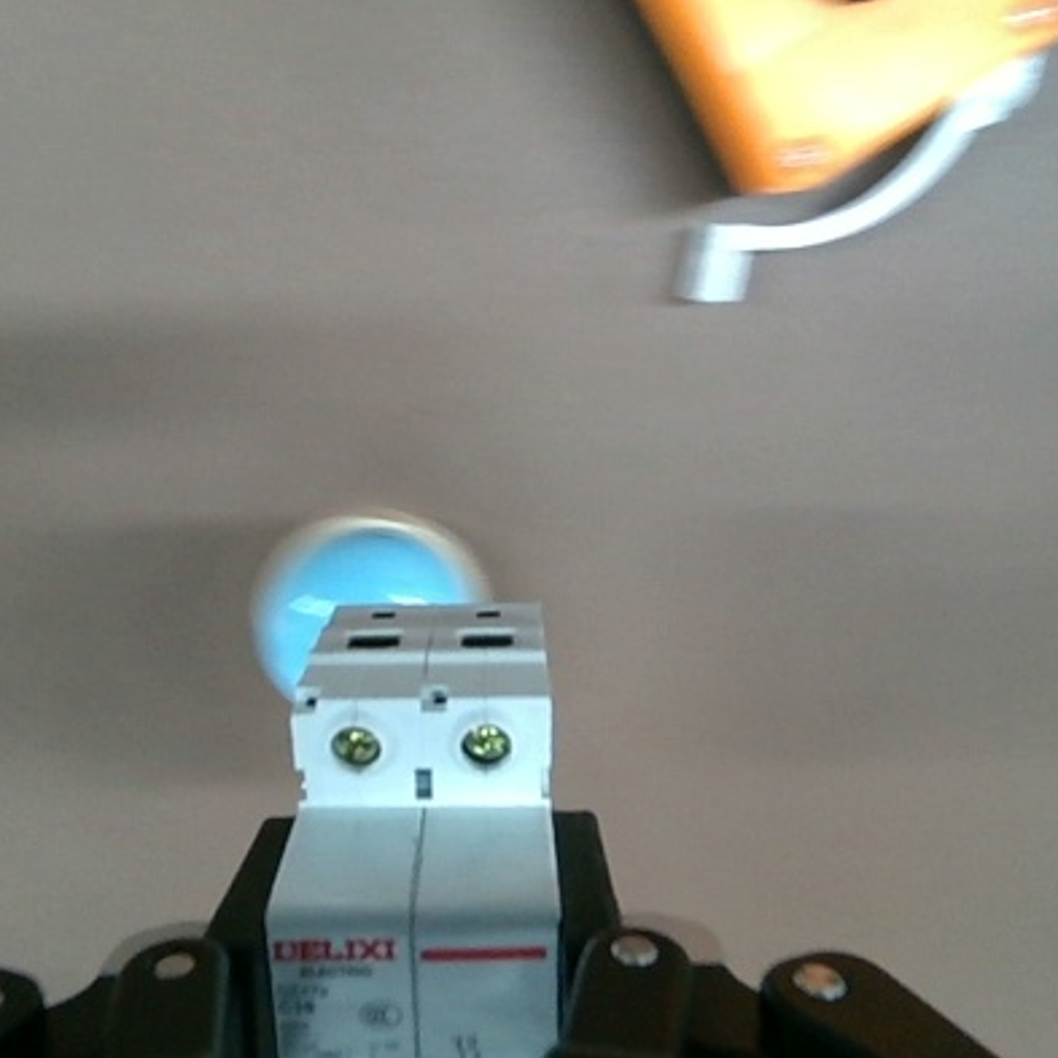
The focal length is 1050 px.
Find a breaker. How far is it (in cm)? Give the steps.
Pixel: (415, 908)
Edge pixels: (280, 871), (554, 865)
Size in pixels = √((554 - 280)² + (871 - 865)²) = 274 px
Physical size ≈ 3.5 cm
Depth = focal length · physical size / size in pixels = 1050 · 3.5 / 274 = 13.4 cm
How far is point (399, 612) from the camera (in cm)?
17.6
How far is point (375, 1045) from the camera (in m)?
0.126
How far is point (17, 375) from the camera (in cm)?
29.9
